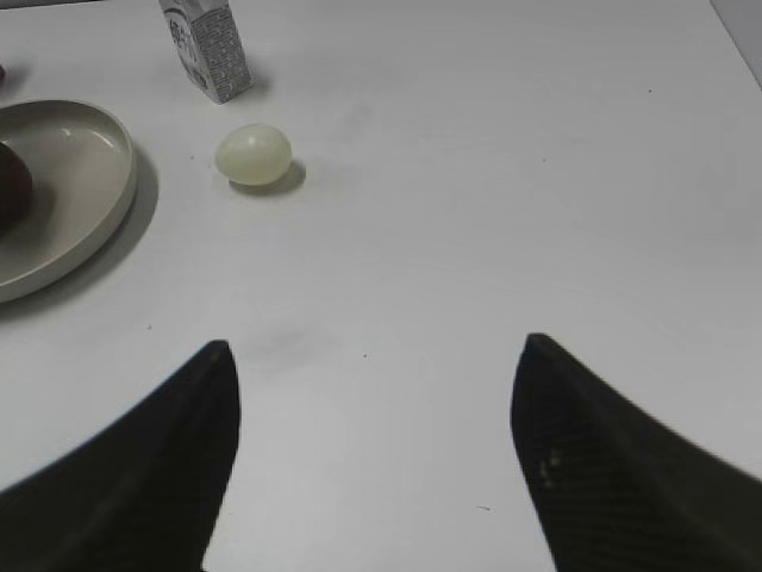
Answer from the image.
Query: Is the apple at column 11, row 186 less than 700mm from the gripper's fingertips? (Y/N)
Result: Y
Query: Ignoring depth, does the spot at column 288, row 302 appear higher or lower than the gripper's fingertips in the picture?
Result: higher
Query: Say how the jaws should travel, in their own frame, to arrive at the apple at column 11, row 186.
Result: left 253mm; down 49mm; forward 308mm
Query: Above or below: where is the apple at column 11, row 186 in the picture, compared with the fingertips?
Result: above
